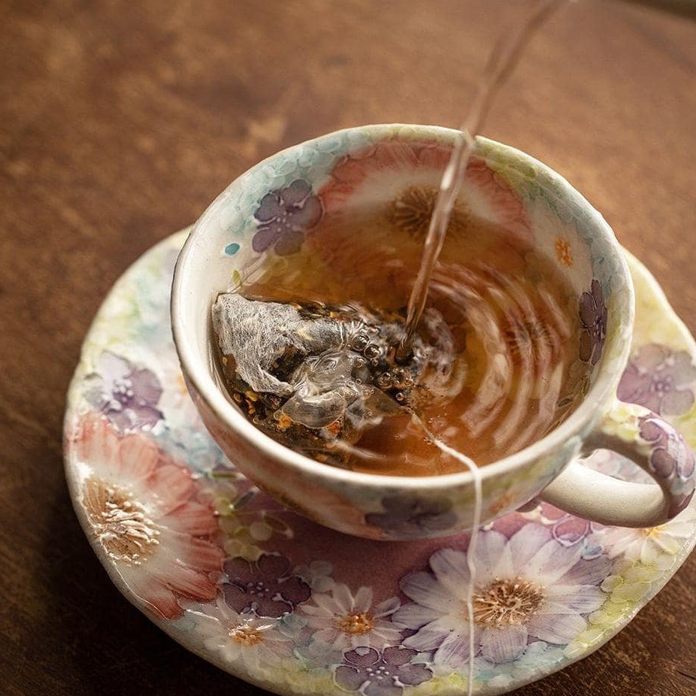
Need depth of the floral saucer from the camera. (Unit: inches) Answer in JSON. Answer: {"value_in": 12.9}
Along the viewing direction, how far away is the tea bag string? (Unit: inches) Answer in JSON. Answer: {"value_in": 12.6}
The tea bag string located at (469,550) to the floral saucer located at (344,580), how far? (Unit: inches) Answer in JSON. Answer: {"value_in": 1.2}
